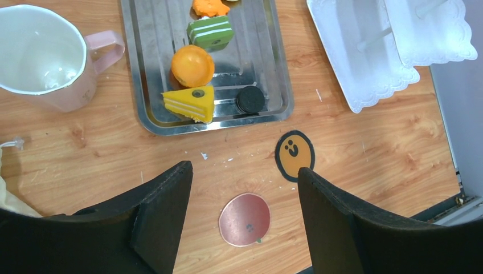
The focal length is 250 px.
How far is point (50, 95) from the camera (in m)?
0.22
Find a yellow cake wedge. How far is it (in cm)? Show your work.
Position in the image: (190, 102)
Endpoints: (187, 89), (192, 118)
Size in pixels = √((192 - 187)² + (118 - 89)²) = 29 px
True size ≈ 4.0 cm
Depth = focal length × true size / size in pixels = 250 × 4.0 / 29 = 34.5 cm
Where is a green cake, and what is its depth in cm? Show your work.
Position in the image: (210, 31)
Endpoints: (189, 36), (231, 28)
Size in pixels = √((231 - 189)² + (36 - 28)²) = 43 px
True size ≈ 6.7 cm
Depth = focal length × true size / size in pixels = 250 × 6.7 / 43 = 39.0 cm
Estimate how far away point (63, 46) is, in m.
0.27
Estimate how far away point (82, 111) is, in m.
0.32
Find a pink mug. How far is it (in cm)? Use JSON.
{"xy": [49, 71], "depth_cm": 30.0}
